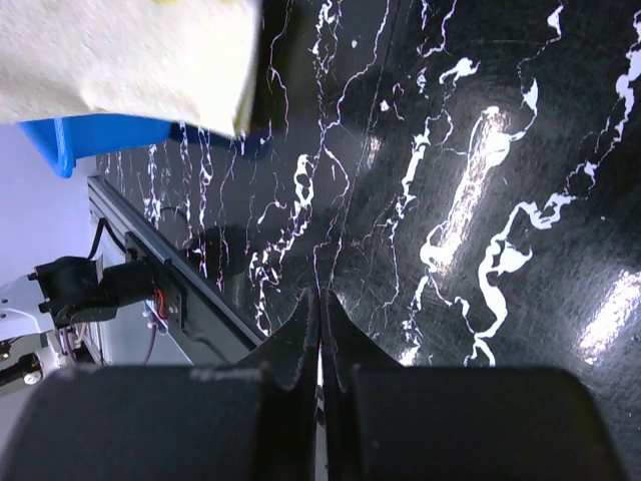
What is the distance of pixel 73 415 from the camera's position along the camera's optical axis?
0.032 m

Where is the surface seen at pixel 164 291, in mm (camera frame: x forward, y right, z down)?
(571, -233, 68)

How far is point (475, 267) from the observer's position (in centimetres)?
23.6

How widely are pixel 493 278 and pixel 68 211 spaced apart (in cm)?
81.9

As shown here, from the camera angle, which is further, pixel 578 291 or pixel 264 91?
pixel 264 91

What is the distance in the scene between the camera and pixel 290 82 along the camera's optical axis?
0.312 meters

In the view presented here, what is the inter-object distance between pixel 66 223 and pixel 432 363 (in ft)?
2.594

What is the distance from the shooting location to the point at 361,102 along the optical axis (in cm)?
26.9

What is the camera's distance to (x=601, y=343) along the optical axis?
0.195 m

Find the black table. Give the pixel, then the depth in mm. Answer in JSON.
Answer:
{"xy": [501, 151], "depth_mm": 211}

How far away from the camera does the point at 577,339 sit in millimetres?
203

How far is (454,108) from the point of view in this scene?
8.81 inches

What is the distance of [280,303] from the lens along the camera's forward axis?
38.8 centimetres

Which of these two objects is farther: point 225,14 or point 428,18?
point 225,14

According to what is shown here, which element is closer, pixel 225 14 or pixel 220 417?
pixel 220 417

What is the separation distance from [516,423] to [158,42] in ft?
1.079

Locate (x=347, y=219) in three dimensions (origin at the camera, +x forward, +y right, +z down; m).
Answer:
(0.301, 0.017, -0.019)

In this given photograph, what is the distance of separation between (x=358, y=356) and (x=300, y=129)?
262mm
